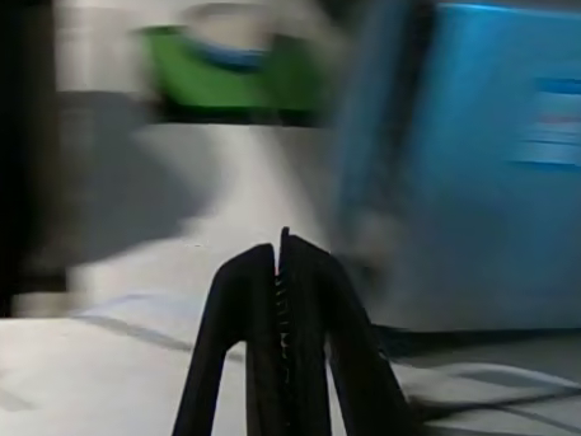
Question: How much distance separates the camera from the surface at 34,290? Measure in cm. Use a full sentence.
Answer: Relative to the camera, the surface at 34,290 sits at a depth of 67.0 centimetres.

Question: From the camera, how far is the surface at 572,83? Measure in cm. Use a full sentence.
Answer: From where the picture was taken, the surface at 572,83 is about 55.0 centimetres away.

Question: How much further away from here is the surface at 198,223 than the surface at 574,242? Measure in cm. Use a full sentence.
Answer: The distance from the camera to the surface at 198,223 exceeds that to the surface at 574,242 by 16.4 centimetres.

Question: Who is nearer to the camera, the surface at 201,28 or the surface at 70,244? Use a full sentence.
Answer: Of the surface at 201,28 and the surface at 70,244, the camera is closer to the surface at 70,244.

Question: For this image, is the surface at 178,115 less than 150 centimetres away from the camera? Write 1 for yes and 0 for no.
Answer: 1

